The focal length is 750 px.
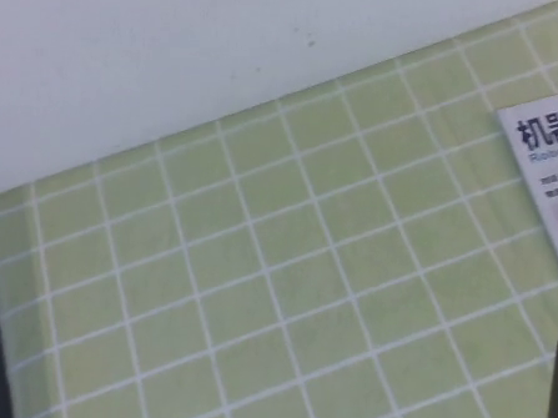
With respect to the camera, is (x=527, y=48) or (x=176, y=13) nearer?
(x=176, y=13)

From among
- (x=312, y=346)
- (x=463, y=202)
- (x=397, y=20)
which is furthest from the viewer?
(x=397, y=20)

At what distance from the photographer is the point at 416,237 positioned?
52.2cm

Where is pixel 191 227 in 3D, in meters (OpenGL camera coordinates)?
(-0.064, -0.014, -0.557)

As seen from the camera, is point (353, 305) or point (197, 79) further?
point (197, 79)

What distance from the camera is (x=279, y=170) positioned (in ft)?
1.874

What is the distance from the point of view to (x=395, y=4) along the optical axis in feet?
1.832

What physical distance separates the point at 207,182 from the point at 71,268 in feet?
0.381

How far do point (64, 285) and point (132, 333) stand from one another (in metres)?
0.069

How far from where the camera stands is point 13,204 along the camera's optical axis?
23.47 inches

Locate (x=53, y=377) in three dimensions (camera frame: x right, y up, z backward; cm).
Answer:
(-14.9, -11.1, -51.1)

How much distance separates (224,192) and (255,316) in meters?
0.106

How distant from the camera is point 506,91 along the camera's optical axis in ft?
1.884

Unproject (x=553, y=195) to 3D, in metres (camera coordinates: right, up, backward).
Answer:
(0.192, 0.010, -0.521)

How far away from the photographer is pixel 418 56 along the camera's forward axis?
60.7 cm

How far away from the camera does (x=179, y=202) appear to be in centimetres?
57.1

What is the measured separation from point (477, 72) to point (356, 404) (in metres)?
0.281

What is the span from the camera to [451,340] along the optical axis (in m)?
0.479

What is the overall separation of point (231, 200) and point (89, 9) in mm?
168

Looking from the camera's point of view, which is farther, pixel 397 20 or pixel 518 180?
pixel 397 20

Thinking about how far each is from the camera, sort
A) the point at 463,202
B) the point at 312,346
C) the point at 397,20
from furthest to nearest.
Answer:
1. the point at 397,20
2. the point at 463,202
3. the point at 312,346

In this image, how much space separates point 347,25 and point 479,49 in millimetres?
117

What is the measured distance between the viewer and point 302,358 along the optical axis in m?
0.489
